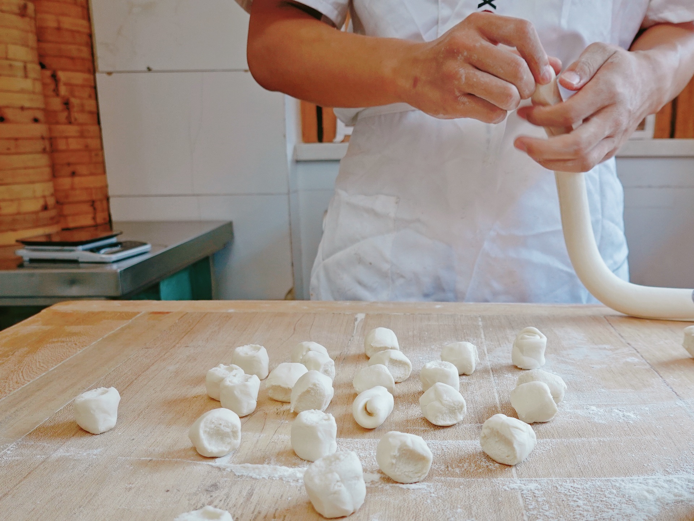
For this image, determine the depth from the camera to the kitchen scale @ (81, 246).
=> 119.7 cm.
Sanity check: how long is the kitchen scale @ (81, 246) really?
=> 20.0 cm.
